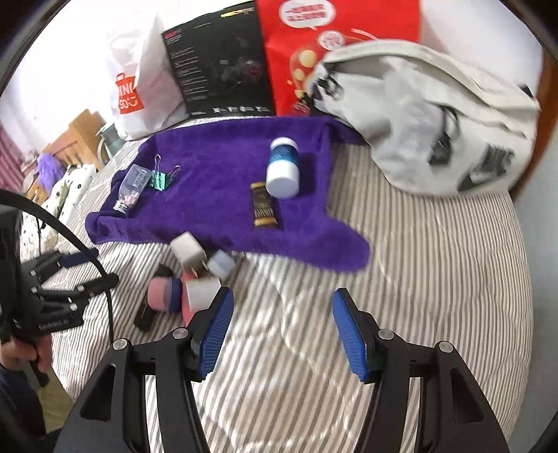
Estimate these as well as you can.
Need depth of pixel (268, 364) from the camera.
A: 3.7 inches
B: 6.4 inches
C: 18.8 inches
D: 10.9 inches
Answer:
B: 6.4 inches
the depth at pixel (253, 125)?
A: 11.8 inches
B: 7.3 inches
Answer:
A: 11.8 inches
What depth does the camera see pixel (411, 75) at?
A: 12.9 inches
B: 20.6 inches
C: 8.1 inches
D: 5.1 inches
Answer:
D: 5.1 inches
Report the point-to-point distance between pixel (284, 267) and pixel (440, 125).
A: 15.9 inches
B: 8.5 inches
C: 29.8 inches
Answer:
B: 8.5 inches
